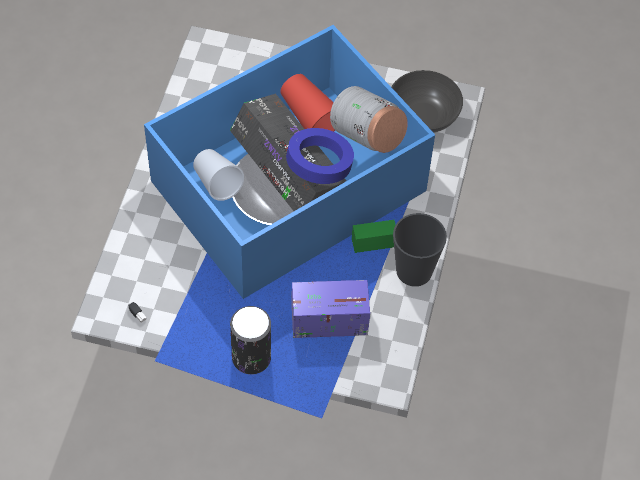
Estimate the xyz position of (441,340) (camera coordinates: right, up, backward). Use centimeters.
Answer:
(28.3, -23.4, -336.7)

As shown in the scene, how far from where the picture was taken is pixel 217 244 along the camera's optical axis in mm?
2458

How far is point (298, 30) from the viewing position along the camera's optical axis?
3.86 m

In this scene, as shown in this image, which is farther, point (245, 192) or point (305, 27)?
point (305, 27)

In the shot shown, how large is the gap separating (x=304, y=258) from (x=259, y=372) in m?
0.23

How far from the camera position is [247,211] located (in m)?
2.56

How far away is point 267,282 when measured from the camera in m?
2.50

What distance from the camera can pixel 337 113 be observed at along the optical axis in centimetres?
250.7

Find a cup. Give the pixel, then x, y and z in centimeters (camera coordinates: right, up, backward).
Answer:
[419, 243], at (17.3, -0.6, -251.6)

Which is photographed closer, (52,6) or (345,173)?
(345,173)

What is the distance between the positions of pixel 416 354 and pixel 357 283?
0.16 meters

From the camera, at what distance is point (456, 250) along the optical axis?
3.50 m

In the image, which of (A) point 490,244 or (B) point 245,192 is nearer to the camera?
(B) point 245,192

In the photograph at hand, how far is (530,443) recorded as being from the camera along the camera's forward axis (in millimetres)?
3232

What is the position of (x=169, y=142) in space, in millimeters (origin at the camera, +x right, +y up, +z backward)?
(-265, 172, -2549)

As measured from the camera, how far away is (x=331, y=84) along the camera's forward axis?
2.73 meters

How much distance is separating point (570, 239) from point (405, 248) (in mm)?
1109

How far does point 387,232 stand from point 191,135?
0.39 metres
